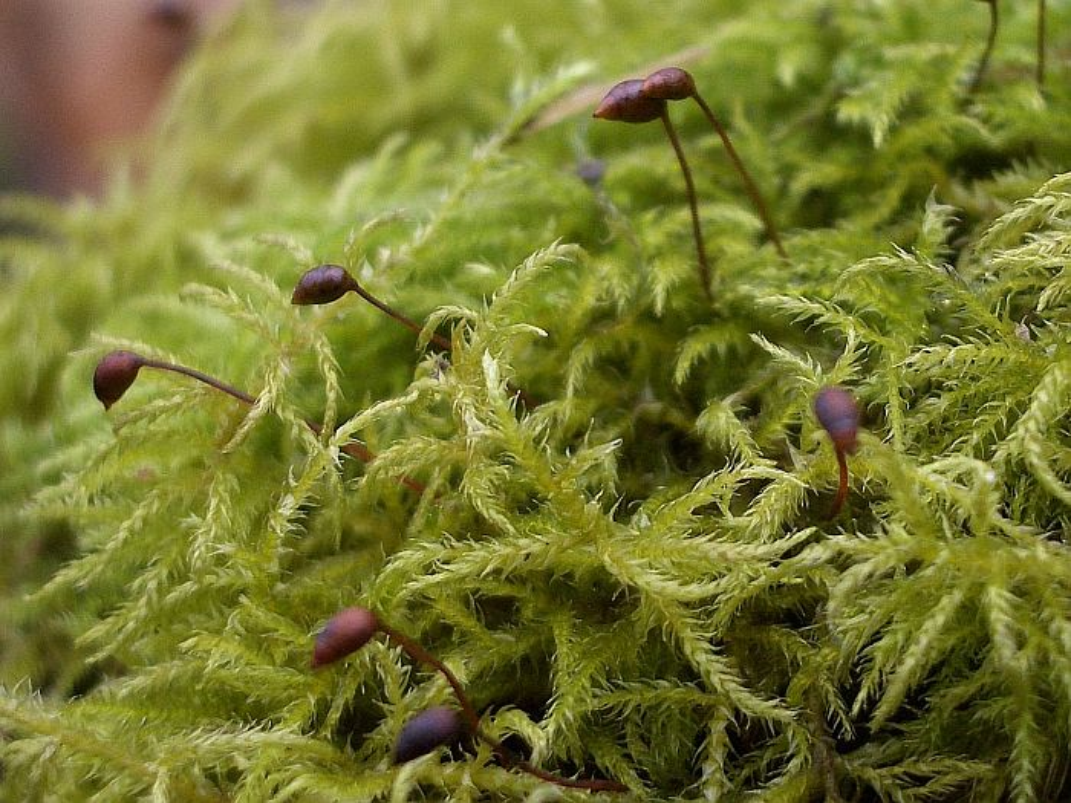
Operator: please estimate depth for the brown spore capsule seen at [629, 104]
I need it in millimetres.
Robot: about 43mm
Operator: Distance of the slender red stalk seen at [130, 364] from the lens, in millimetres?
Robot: about 42mm
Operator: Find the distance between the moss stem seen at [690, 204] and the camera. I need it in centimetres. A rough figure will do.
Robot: about 5cm
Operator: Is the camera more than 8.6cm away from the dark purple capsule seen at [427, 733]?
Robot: no
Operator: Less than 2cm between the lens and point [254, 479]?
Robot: no
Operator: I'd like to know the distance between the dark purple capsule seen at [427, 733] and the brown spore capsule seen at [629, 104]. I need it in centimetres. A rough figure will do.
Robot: about 2cm
